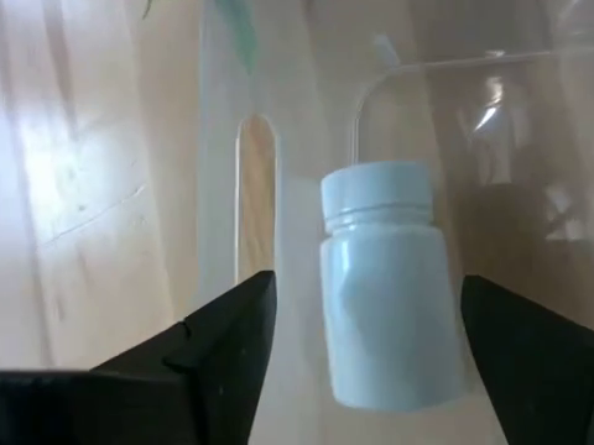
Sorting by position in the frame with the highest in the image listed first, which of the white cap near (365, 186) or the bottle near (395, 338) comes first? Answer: the white cap
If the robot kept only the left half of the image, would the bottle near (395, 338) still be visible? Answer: no
